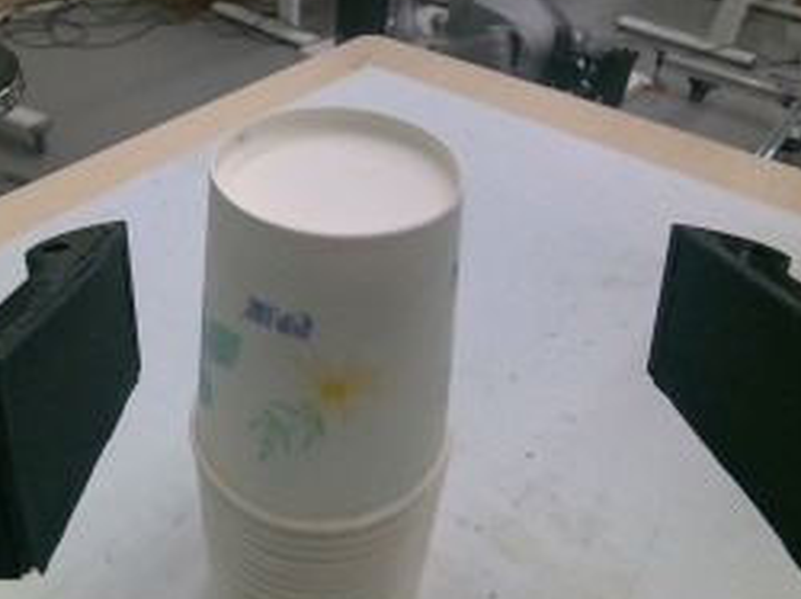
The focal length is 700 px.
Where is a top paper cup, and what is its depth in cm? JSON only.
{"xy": [334, 180], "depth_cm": 14.3}
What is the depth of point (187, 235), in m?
0.421
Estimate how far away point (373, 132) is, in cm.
16.1
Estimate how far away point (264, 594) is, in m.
0.193
